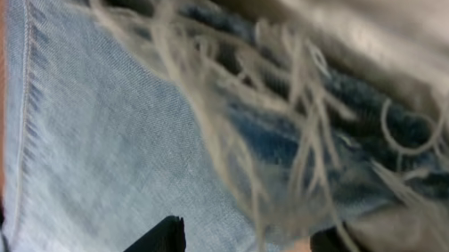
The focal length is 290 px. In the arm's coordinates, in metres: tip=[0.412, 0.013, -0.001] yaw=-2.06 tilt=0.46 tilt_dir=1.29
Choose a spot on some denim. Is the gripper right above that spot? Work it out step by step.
Denim: at (111, 169)
Spot straight below the gripper: (263, 205)
Error right in the image ≈ -0.082 m
Error up in the image ≈ -0.013 m, after correcting for the viewing angle (in raw pixels, the point is above the landing spot)
Image right, in the arm's axes = (cos(yaw), sin(yaw)) = (cos(-2.06), sin(-2.06)) = (-0.470, -0.883)
Image up, in the arm's axes = (-sin(yaw), cos(yaw)) = (0.883, -0.470)
Move = error right × image right + error up × image up = -0.082 × (-0.470, -0.883) + (-0.013) × (0.883, -0.470) = (0.027, 0.079) m
Target = tip + move = (0.412, 0.013) + (0.027, 0.079) = (0.439, 0.092) m
Length of the move = √(0.027² + 0.079²) = 0.083 m
Lined up (within 0.02 m)? 0.083 ≥ 0.02, so no
